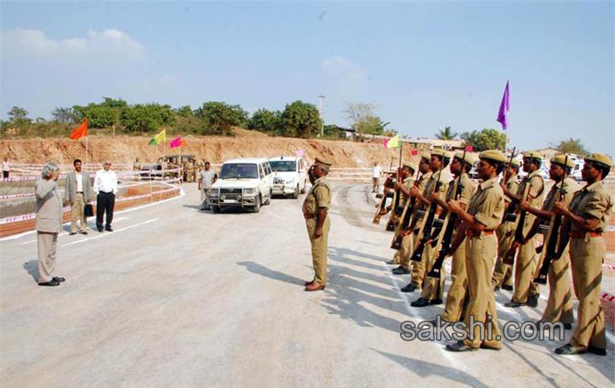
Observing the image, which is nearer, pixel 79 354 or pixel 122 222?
pixel 79 354

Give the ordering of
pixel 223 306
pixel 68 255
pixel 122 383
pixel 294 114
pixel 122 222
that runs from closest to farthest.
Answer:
pixel 122 383, pixel 223 306, pixel 68 255, pixel 122 222, pixel 294 114

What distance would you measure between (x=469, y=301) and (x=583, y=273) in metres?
1.19

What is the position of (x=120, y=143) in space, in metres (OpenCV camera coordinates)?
(-19.06, -5.10, 49.31)

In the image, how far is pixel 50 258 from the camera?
7359 millimetres

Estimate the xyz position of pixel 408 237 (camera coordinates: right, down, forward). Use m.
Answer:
(1.74, 0.74, 8.38)

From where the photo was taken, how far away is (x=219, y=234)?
41.0ft

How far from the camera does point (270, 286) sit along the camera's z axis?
752cm

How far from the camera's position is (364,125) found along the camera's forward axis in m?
73.8

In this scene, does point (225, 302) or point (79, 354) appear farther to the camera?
point (225, 302)

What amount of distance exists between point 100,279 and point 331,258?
431cm

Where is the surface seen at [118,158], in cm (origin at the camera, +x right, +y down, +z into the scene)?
(-1883, -359, 4838)

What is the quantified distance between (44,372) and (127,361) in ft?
2.37

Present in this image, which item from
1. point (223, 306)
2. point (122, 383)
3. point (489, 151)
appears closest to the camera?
point (122, 383)

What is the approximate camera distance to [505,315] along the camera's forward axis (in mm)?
6285

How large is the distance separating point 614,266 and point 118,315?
9445 millimetres

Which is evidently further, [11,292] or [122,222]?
[122,222]

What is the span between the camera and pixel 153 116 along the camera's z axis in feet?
191

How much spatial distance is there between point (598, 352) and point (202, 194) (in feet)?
50.9

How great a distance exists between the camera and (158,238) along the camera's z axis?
1167 cm

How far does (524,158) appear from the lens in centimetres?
707

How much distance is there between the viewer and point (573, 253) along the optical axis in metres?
5.04

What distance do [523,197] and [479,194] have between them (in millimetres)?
2090
